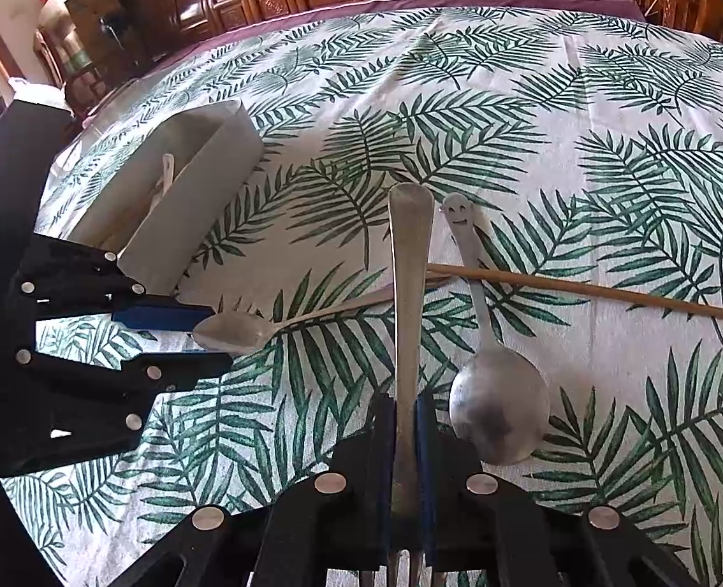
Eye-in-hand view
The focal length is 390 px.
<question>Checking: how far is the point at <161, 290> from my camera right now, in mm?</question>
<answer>252</answer>
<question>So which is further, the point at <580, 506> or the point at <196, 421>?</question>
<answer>point at <196, 421></answer>
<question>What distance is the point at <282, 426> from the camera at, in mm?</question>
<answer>183</answer>
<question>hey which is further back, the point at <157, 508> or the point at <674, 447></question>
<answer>point at <157, 508></answer>
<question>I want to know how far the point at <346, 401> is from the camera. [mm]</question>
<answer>182</answer>
